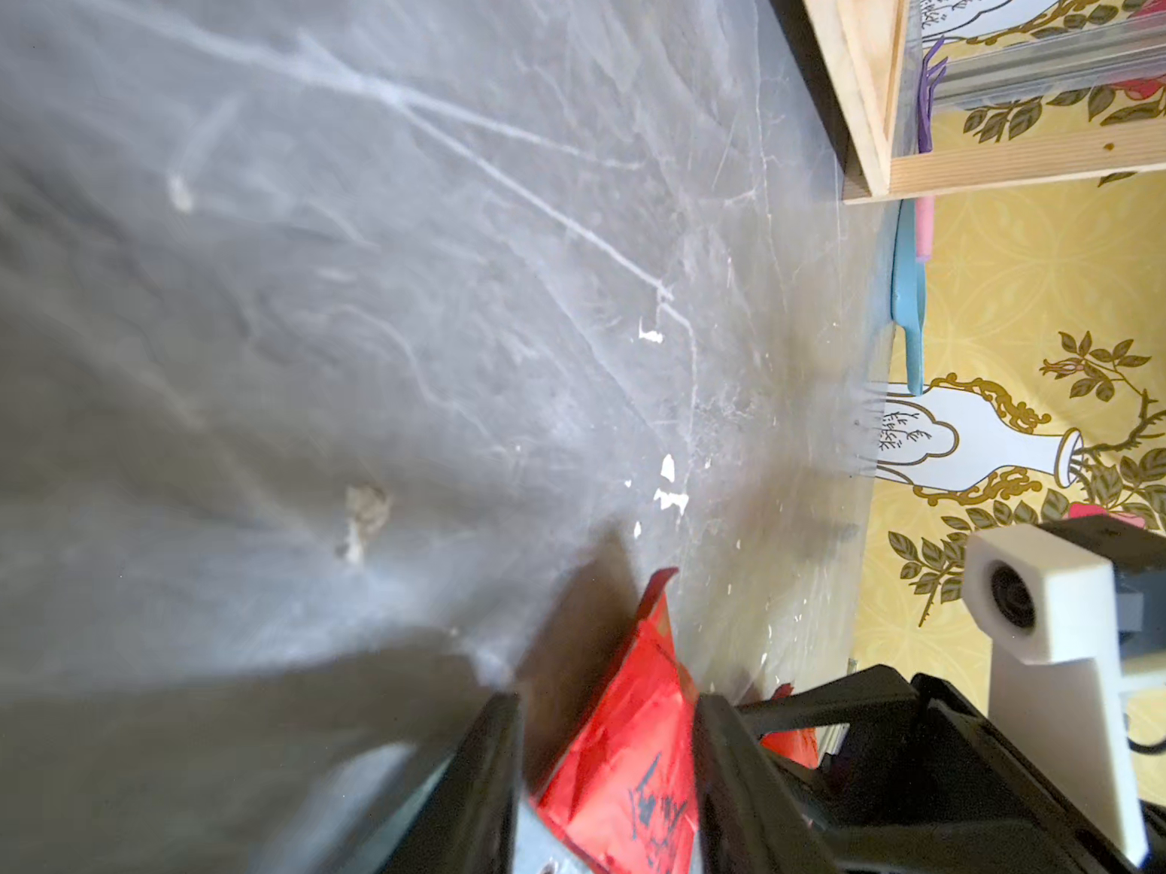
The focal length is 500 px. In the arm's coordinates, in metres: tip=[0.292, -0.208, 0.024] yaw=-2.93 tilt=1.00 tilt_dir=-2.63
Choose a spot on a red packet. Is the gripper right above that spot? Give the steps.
Red packet: pixel (614, 803)
Spot straight below the gripper: (519, 680)
Gap right in the picture ~ 0.010 m
Gap up in the picture ~ -0.027 m
Picture right, in the arm's axes = (cos(yaw), sin(yaw)) = (cos(-2.93), sin(-2.93)) = (-0.978, -0.210)
Picture up, in the arm's axes = (-sin(yaw), cos(yaw)) = (0.210, -0.978)
Move = gap right * picture right + gap up * picture up = 0.010 * (-0.978, -0.210) + (-0.027) * (0.210, -0.978) = (-0.015, 0.024) m
Goal = tip + move = (0.292, -0.208) + (-0.015, 0.024) = (0.277, -0.184) m
Distance to move = sqrt((-0.015)**2 + 0.024**2) = 0.028 m
Lined up (within 0.02 m)? 0.028 >= 0.02, so no
